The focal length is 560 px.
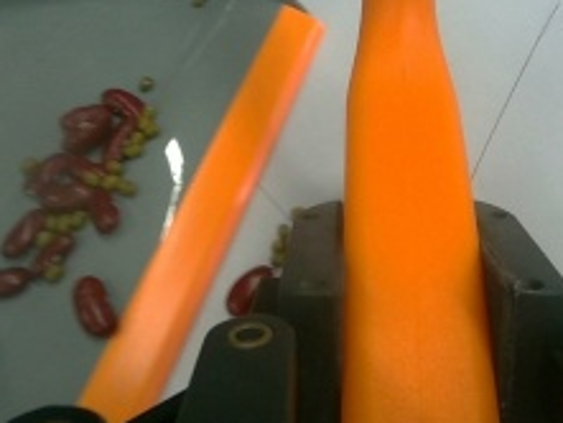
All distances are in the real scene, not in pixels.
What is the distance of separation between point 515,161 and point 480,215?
0.083 metres

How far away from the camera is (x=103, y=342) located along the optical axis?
15.6 centimetres

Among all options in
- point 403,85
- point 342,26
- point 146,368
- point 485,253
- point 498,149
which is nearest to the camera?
point 485,253

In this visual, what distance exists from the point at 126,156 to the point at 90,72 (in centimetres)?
3.9

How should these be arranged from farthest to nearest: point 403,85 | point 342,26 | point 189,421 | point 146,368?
point 342,26 → point 146,368 → point 403,85 → point 189,421

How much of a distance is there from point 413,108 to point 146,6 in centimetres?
14.6

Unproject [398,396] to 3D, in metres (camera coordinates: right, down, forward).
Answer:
(0.016, 0.025, 0.073)

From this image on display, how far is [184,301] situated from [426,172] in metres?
0.088

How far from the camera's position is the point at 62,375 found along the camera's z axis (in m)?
0.152

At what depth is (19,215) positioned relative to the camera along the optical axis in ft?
0.579

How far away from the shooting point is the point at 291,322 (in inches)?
3.01

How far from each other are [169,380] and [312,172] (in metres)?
0.073

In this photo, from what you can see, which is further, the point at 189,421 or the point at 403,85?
the point at 403,85

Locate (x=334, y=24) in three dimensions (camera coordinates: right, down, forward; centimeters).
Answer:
(2.0, -6.8, 20.2)

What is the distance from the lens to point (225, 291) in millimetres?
159

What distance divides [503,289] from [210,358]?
40 mm

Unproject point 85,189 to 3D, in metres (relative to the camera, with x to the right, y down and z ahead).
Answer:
(-0.058, -0.007, 0.176)

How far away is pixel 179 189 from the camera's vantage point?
17.6 centimetres

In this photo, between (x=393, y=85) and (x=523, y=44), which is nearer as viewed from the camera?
(x=393, y=85)

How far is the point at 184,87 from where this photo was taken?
19.5 centimetres

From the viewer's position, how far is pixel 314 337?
77 mm

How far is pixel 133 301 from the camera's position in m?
0.158

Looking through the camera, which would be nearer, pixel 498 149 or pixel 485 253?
pixel 485 253
